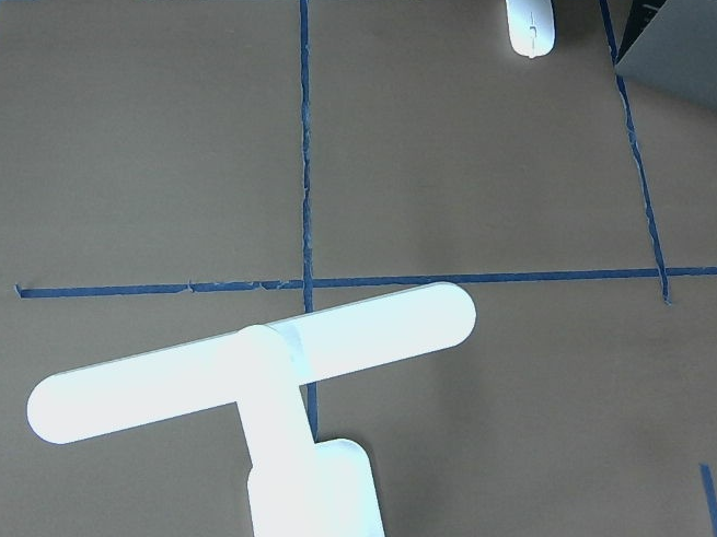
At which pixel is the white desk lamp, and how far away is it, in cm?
(314, 509), 42.0 cm
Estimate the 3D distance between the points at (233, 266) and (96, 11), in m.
0.395
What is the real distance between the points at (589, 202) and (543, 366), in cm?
20.5
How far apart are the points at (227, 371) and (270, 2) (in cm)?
64.1
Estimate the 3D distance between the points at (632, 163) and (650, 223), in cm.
8.0
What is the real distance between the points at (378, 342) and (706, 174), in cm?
61.9
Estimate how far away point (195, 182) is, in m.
0.880
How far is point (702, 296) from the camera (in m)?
0.847
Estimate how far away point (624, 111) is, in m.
0.942
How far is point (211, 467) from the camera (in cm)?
75.1
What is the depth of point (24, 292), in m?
0.817
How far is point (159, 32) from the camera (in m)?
0.963
